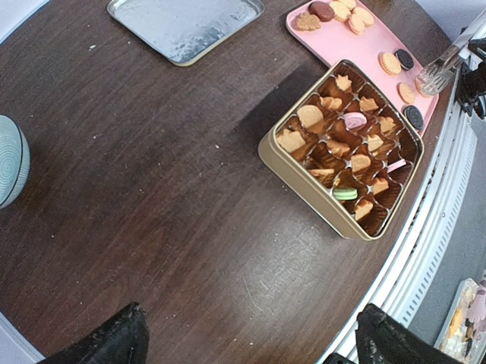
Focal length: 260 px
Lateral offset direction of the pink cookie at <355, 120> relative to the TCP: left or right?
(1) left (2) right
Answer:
(2)
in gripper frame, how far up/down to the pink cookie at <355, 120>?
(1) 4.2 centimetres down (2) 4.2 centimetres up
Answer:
(2)
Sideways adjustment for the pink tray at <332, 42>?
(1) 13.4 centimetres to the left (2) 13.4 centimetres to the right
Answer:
(2)
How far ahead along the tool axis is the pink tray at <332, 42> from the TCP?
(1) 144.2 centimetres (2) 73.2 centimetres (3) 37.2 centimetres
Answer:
(3)
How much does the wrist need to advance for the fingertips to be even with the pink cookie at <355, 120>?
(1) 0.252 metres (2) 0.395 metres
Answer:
(1)
